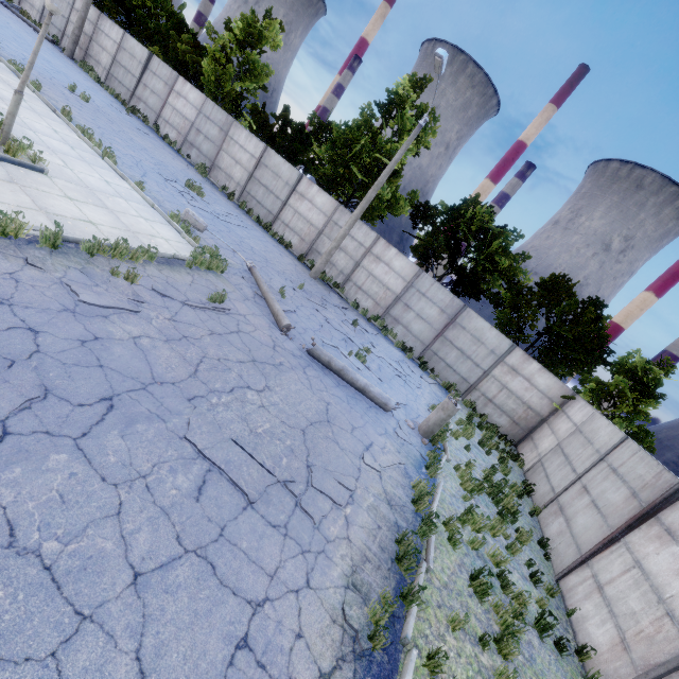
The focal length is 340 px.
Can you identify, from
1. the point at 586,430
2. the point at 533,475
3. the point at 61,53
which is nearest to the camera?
the point at 586,430

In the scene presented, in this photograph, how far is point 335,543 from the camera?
507 centimetres

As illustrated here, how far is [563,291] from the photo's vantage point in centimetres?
1792

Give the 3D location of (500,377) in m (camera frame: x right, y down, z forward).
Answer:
(7.83, 1.83, 16.53)

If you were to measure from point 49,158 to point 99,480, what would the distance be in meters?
9.99

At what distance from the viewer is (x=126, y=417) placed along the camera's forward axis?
4.53m

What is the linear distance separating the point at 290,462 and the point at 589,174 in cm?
9759

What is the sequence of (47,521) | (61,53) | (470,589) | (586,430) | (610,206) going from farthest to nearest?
(610,206) → (61,53) → (586,430) → (470,589) → (47,521)

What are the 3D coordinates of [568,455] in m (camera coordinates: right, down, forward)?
(8.15, 4.14, 12.11)

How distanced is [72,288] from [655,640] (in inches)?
457

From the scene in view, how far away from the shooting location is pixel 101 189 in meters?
9.80

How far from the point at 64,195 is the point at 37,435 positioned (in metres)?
7.16

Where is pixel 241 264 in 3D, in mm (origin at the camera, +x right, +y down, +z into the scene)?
(-3564, -2716, 12328)

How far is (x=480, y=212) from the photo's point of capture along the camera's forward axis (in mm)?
20375

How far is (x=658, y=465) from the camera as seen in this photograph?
27.5 ft

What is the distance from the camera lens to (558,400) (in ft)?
51.6

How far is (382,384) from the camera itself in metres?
11.8

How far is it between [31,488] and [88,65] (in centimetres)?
3246

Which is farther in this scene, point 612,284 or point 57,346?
point 612,284

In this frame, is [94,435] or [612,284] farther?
[612,284]

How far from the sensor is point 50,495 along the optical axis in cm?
333

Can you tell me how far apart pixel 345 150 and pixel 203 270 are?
40.8ft

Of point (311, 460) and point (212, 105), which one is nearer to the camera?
point (311, 460)
